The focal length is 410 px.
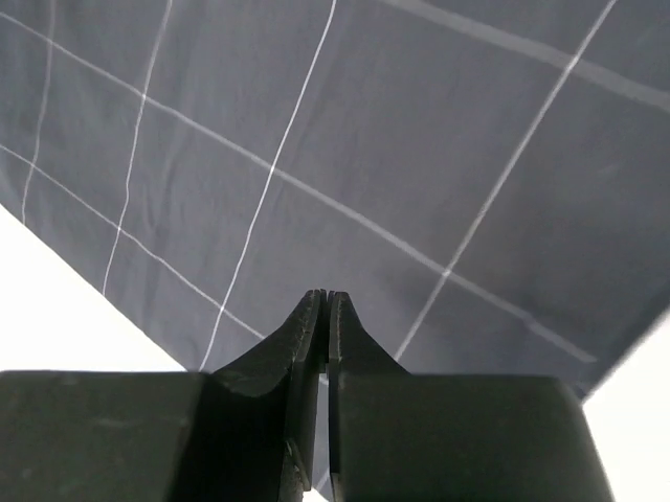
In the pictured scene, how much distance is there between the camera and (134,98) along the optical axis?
245mm

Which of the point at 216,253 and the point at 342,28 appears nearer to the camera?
the point at 342,28

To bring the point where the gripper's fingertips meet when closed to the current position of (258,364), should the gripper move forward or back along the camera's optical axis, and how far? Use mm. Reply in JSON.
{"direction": "back", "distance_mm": 67}

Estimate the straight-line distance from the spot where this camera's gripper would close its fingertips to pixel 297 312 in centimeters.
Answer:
2.8

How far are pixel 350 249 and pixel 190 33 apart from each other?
0.467 ft

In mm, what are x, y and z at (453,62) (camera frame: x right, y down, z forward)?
(42, -72, 158)

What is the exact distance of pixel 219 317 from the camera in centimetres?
24.6

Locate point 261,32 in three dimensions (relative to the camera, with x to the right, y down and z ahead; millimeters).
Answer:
(-40, -103, 195)

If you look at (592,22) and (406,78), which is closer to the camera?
(592,22)

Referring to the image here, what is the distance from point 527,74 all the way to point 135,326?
11.39 inches

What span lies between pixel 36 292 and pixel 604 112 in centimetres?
42.6

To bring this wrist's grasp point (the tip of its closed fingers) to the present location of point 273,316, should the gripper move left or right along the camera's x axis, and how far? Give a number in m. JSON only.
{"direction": "left", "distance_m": 0.033}

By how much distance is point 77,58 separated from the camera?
0.263 metres

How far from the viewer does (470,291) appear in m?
0.176

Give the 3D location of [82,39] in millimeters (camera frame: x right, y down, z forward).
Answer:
(-167, -133, 258)

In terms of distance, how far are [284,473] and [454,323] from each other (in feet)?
0.427

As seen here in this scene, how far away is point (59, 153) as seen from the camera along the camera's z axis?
0.294 m

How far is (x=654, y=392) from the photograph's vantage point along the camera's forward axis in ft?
0.495

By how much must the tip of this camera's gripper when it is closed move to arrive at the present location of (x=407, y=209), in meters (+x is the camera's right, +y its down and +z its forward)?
(0.034, -0.036, 0.033)

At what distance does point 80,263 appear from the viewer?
0.311 meters

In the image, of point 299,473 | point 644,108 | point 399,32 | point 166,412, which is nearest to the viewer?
point 166,412

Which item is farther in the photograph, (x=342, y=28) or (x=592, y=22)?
(x=342, y=28)

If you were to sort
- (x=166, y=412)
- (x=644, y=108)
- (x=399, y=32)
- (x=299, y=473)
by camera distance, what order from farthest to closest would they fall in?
(x=399, y=32), (x=644, y=108), (x=299, y=473), (x=166, y=412)

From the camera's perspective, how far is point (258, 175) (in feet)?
0.711

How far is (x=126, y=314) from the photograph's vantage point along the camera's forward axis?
0.970 feet

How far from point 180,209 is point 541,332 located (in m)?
0.206

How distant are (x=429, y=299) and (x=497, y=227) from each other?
0.147ft
